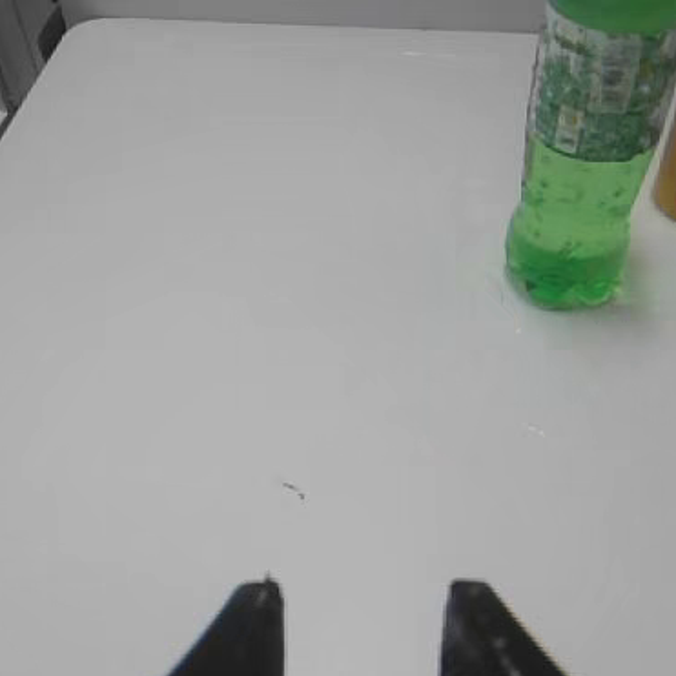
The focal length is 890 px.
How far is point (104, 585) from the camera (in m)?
0.378
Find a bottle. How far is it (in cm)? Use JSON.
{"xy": [607, 53], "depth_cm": 35.4}
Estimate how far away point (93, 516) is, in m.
0.399
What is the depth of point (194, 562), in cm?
38.3
